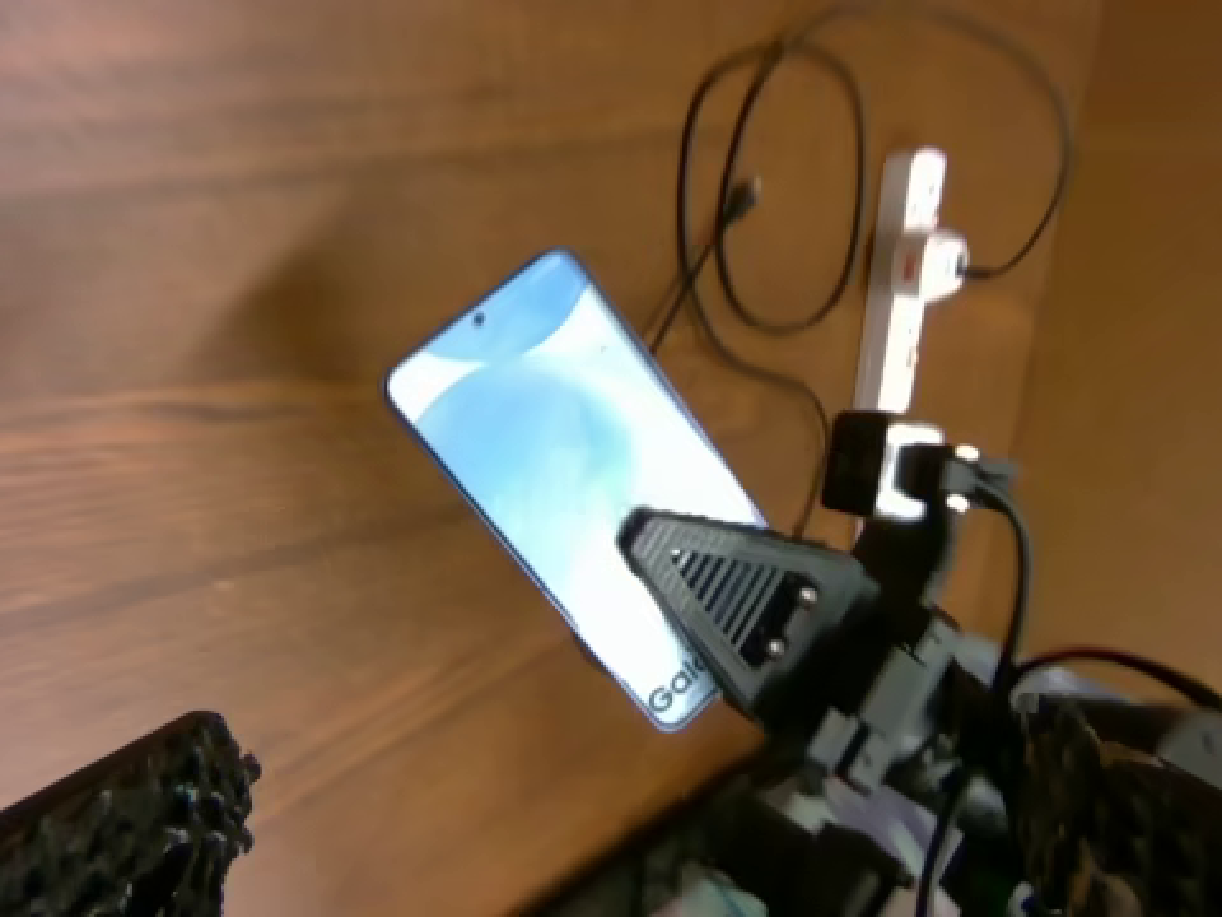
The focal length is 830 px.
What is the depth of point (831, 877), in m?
0.55
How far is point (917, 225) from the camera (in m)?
0.63
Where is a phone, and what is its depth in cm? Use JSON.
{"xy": [535, 403], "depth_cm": 26.2}
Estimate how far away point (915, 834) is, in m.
0.58
